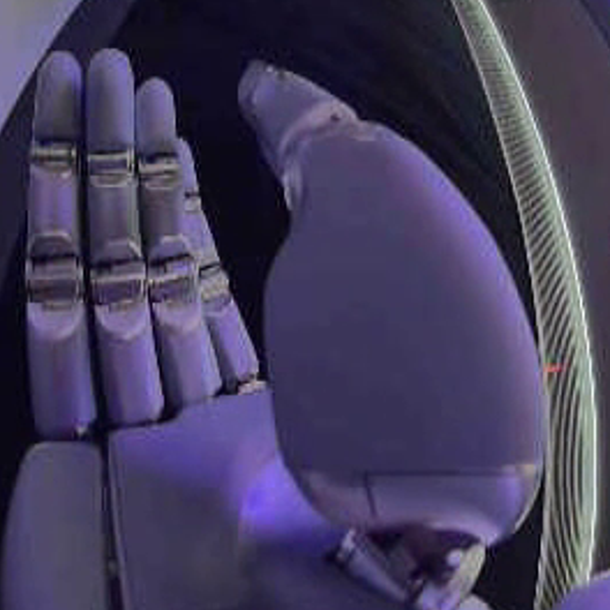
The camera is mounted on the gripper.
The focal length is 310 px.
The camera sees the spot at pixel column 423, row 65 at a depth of 114.5 cm.
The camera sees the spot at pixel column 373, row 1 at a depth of 105.6 cm.
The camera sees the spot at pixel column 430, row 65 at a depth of 116.4 cm.
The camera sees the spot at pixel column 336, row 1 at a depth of 97.1 cm.
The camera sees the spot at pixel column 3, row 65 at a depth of 10.0 cm.
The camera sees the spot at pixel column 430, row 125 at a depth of 111.0 cm.
